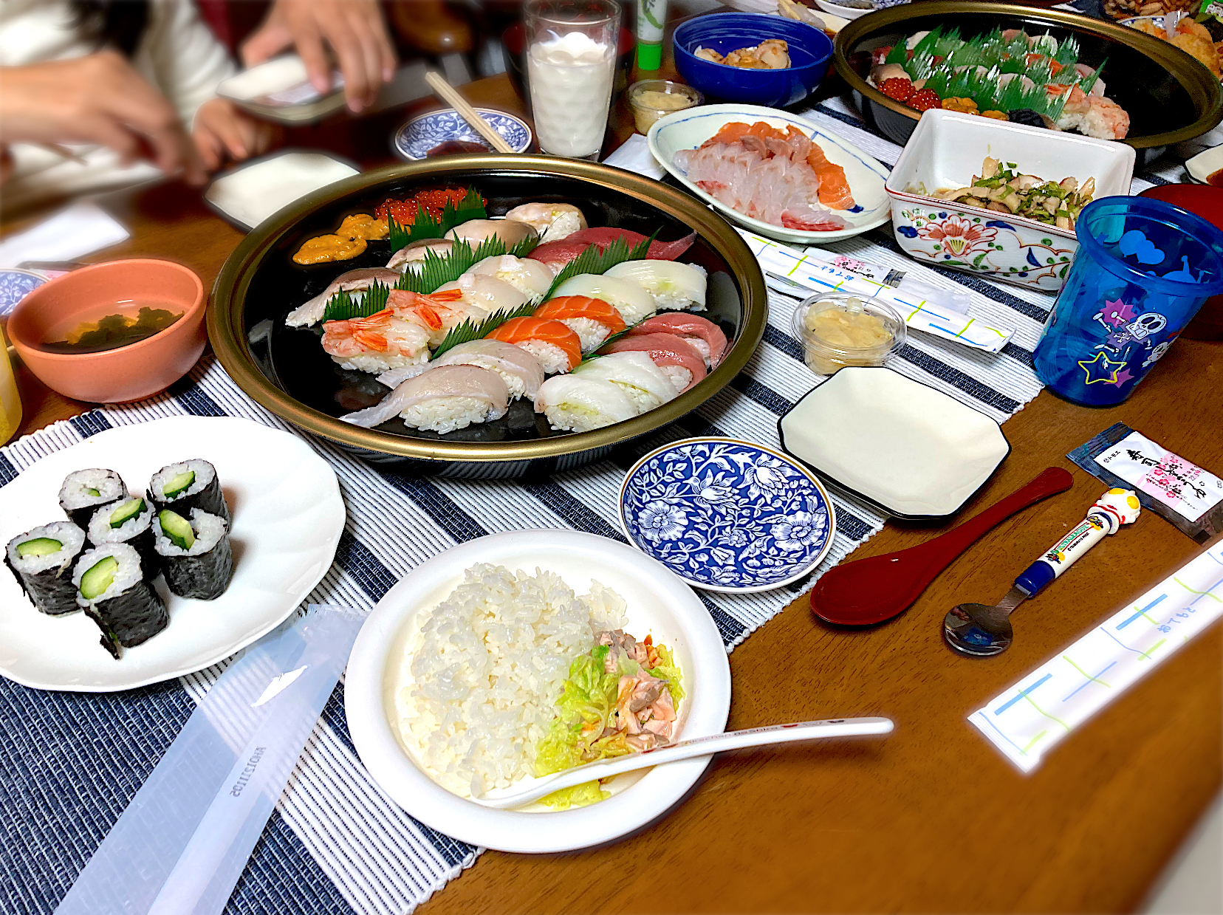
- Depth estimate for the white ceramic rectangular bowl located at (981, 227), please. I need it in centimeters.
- Roughly 74.2 centimeters.
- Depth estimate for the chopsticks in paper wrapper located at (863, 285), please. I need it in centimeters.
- Roughly 74.8 centimeters.
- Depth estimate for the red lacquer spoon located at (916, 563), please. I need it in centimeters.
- Roughly 56.1 centimeters.
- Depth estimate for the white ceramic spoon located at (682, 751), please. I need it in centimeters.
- Roughly 45.5 centimeters.
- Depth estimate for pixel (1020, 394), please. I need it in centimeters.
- Roughly 68.6 centimeters.
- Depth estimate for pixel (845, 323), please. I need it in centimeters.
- Roughly 71.1 centimeters.
